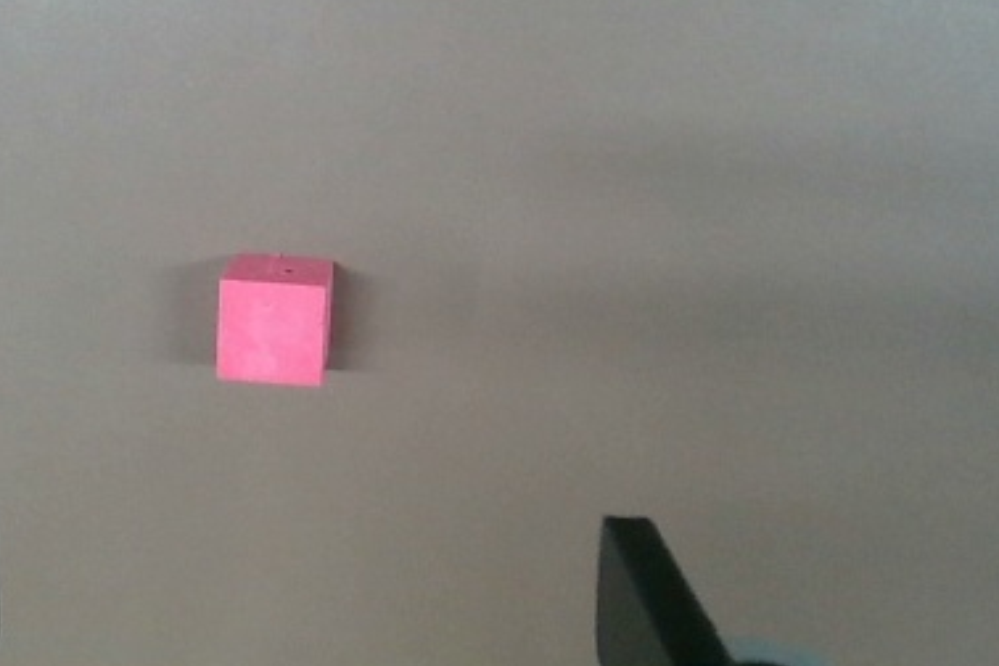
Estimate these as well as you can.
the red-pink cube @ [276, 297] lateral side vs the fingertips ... left
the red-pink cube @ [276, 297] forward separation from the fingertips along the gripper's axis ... 0.406 m
